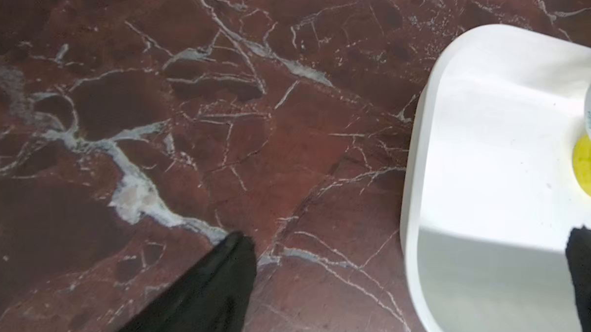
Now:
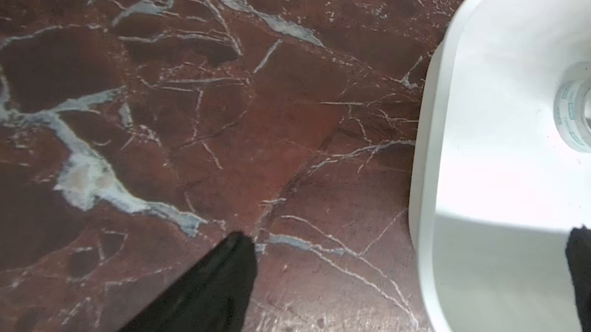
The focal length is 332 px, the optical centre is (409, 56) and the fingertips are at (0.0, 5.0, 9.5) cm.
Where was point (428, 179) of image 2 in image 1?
[414, 194]
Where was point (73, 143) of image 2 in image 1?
[126, 167]
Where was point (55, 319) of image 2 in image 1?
[103, 318]
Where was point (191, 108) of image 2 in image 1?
[223, 138]
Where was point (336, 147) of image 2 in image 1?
[342, 172]
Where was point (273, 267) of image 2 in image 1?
[286, 277]
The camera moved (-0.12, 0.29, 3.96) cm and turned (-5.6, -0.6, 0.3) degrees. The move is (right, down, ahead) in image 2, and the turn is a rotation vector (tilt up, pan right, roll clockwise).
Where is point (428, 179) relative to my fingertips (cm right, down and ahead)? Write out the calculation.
Match in image 1: (414, 194)
Lens distortion: small, but non-square pixels can throw off triangulation
Estimated depth: about 13.2 cm
Right of the camera: about 0.8 cm
Down from the camera: about 4.6 cm
Offset = (right, down, depth) - fingertips = (0.8, 4.6, 13.2) - (0.0, 5.0, 9.5) = (0.8, -0.4, 3.7) cm
Between the fingers? no
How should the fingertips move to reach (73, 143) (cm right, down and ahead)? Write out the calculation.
Match in image 1: (126, 167)
Lens distortion: small
Corrected for the turn = (126, 167) rotated by (5.6, 0.6, -0.3) degrees = (140, 133)
Parallax in x = 140 - 73 = 67 px
Pixels from centre = 140 - 409 = -269 px
Depth = (focal length * move right - pixels from centre * move ahead) / parallax = (332 * (-0.12) - (-269) * 3.96) / 67 = (-39.84 - (-1065.24)) / 67 = 1025.4 / 67 = 15.3 cm
Right of the camera: about -15.6 cm
Down from the camera: about 3.8 cm
Offset = (right, down, depth) - fingertips = (-15.6, 3.8, 15.3) - (0.0, 5.0, 9.5) = (-15.6, -1.2, 5.8) cm
Between the fingers? no
